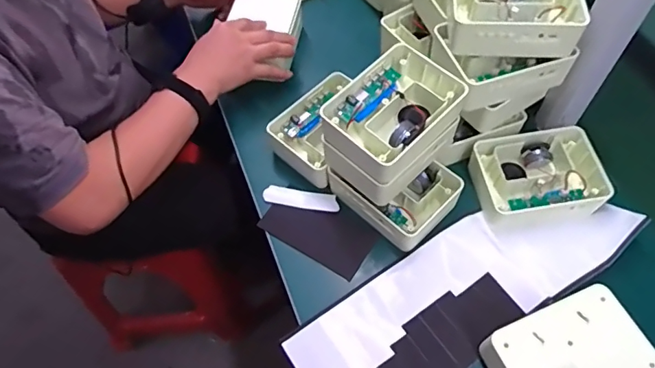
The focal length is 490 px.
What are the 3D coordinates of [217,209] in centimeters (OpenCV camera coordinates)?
(-23.5, 5.5, 104.6)

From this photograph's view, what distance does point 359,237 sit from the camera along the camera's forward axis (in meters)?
0.598

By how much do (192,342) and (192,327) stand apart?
0.117 ft

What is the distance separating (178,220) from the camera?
1.006 meters

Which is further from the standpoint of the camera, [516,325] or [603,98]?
[603,98]

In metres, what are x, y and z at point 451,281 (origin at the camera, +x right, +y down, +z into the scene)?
(0.144, 0.113, 0.566)

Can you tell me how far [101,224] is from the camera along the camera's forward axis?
0.568m

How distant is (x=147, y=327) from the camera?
1.159 metres

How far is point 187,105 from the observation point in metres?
0.635

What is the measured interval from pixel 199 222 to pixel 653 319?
2.646 ft

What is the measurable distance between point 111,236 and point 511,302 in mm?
719

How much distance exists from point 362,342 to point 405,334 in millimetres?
49

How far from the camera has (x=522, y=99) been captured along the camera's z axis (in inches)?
23.93

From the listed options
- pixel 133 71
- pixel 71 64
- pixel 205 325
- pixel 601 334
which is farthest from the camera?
pixel 205 325

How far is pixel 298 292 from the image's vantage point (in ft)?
1.896

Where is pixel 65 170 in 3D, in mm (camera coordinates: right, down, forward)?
(-275, -14, 512)

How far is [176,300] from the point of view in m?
1.392

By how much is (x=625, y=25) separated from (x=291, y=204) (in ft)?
1.400

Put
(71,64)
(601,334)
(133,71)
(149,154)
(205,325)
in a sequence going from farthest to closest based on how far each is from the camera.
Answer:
1. (205,325)
2. (133,71)
3. (71,64)
4. (149,154)
5. (601,334)

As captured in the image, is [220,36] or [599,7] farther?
[220,36]

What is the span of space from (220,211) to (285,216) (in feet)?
1.518

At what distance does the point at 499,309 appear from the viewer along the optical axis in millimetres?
542
